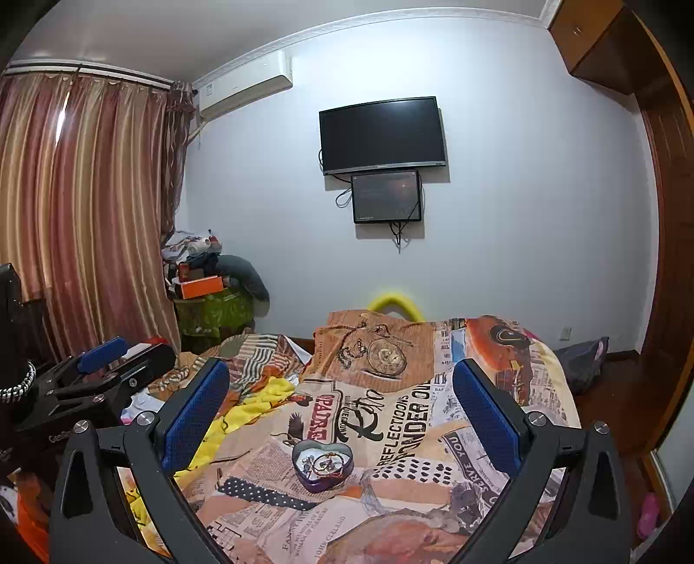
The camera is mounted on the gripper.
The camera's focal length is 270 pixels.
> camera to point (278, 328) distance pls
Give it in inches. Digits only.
78.7
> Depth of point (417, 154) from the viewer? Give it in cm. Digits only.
132.5
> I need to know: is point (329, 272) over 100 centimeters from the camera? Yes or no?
yes
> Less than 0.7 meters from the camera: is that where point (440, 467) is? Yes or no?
yes
